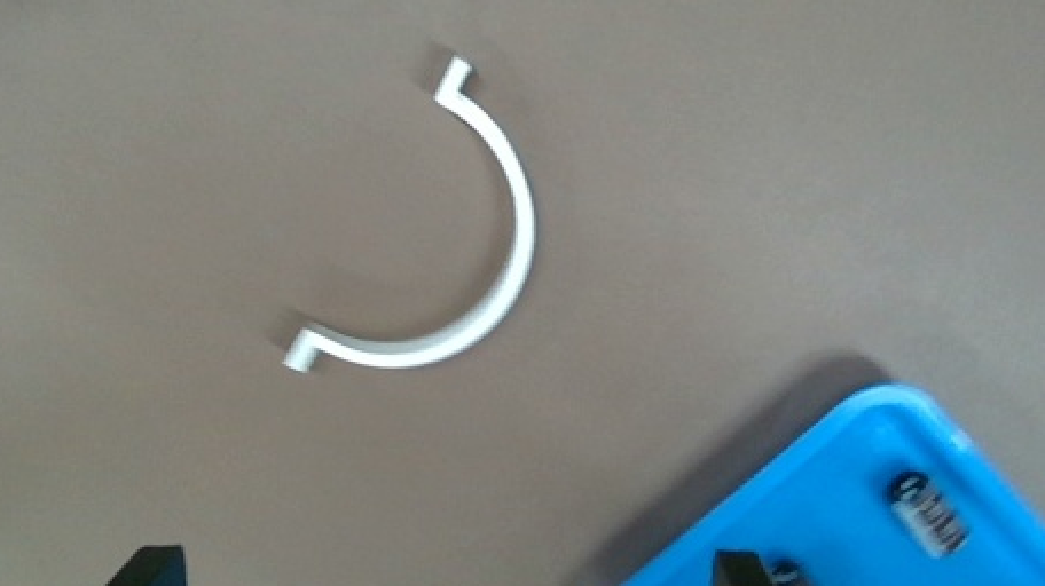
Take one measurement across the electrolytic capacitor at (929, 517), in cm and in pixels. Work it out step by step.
Actual span ≈ 5.8 cm
Edges: (898, 476), (955, 551)
Span in the image = √((955 − 898)² + (551 − 476)²) = 94 px
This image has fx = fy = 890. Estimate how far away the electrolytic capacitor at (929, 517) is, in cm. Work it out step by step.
Distance from the camera = focal length × actual span ÷ span in the image = 890 × 5.8 ÷ 94 = 54.9 cm
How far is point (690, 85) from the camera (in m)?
0.496
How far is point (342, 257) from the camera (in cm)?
51.4
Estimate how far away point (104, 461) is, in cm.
54.1
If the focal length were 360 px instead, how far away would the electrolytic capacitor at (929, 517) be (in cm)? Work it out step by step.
Distance from the camera = focal length × actual span ÷ span in the image = 360 × 5.8 ÷ 94 = 22.2 cm
